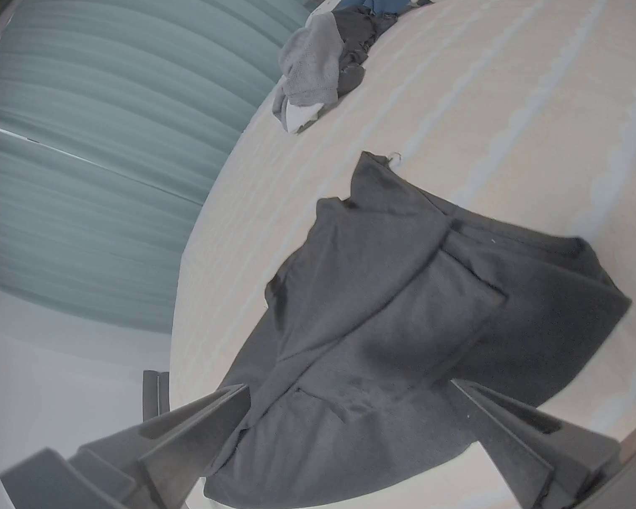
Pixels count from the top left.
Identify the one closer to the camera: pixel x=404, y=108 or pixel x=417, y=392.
pixel x=417, y=392
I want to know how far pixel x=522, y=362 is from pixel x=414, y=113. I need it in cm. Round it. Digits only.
23
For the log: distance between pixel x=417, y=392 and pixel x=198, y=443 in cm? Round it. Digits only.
11
